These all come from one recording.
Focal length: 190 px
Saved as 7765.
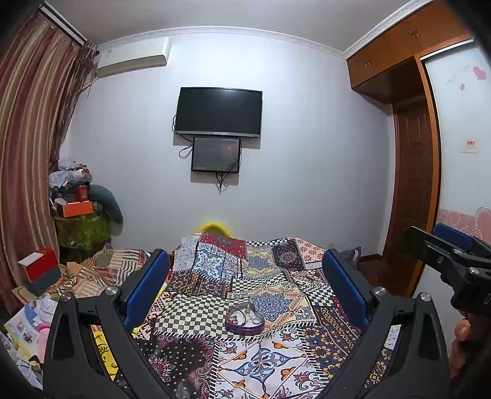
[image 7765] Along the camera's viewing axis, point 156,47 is 1.23 metres out.
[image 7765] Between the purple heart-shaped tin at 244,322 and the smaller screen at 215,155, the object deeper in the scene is the smaller screen.
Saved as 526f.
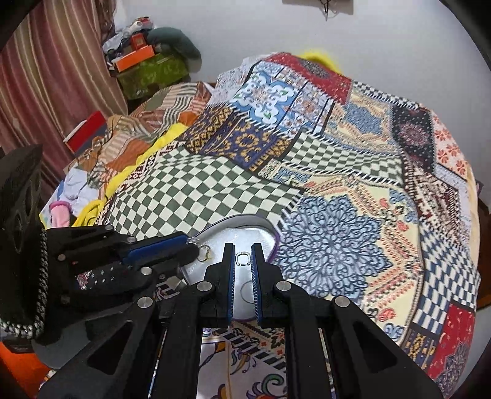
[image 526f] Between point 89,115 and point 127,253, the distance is 1.70 metres.
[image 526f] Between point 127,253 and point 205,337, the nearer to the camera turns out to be point 127,253.
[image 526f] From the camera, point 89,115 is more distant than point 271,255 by 0.92 metres.
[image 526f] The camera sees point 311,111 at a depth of 0.35 metres.
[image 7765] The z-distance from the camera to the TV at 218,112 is 1.46 metres.
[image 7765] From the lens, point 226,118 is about 1.48 metres away.
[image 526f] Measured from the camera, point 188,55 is 1.13 metres away.
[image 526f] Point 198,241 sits 0.19 metres from the camera.
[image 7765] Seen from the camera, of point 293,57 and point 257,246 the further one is point 293,57.
